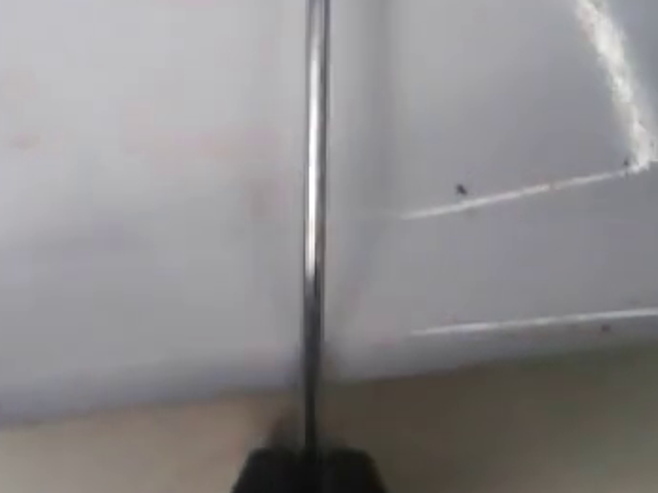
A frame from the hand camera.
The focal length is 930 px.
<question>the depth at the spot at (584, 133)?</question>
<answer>The distance from the camera to the spot at (584, 133) is 0.118 m.</answer>
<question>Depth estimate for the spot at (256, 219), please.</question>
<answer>The spot at (256, 219) sits 0.112 m from the camera.</answer>
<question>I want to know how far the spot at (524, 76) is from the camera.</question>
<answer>Along the camera's viewing axis, the spot at (524, 76) is 0.115 m out.</answer>
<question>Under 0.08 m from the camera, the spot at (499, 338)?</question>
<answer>no</answer>
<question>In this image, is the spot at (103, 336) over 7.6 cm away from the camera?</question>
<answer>yes</answer>
